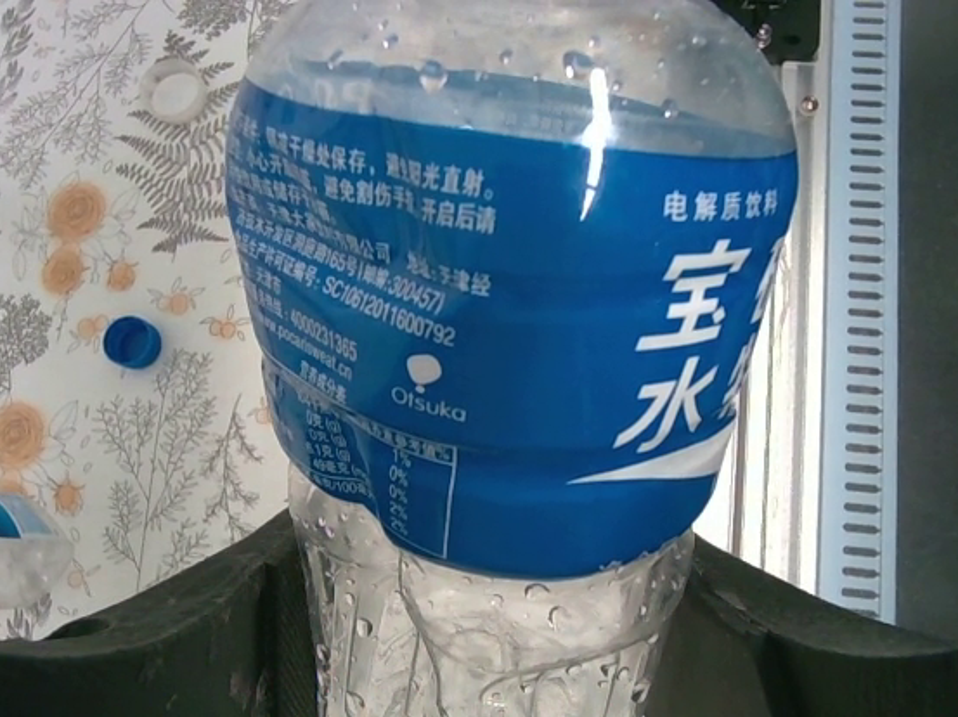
What depth would a depth sensor at the camera report for the bottle at pixel x=510, y=208 (cm)? Answer in JSON. Answer: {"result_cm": 5.7}
open gripper how much for the blue cap (cm)? Answer in JSON. Answer: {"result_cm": 3.4}
What's the z-distance of the blue cap from the camera (cm)? Answer in JSON. Answer: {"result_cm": 40.7}
